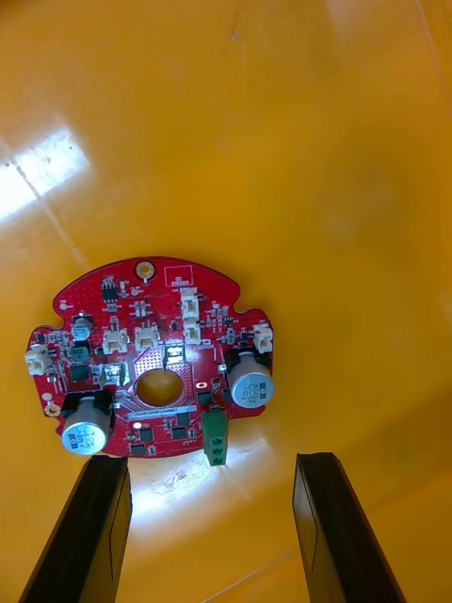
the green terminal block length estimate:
0.021 m
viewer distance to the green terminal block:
0.146 m
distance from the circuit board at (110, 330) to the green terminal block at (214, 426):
0.056 m
